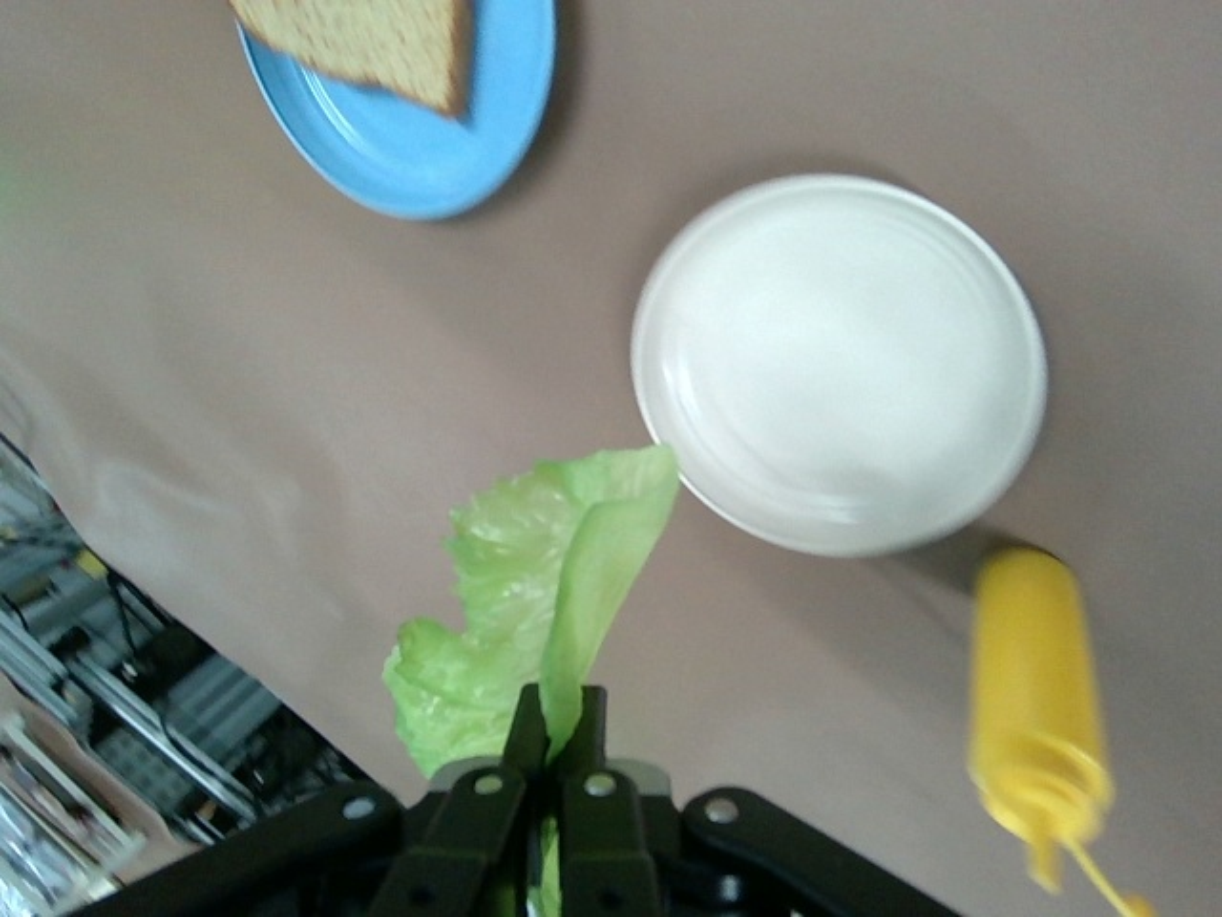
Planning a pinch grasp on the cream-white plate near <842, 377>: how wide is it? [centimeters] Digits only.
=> 20.4
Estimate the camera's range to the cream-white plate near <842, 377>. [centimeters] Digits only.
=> 38.7
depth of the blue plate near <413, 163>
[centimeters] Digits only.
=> 42.0
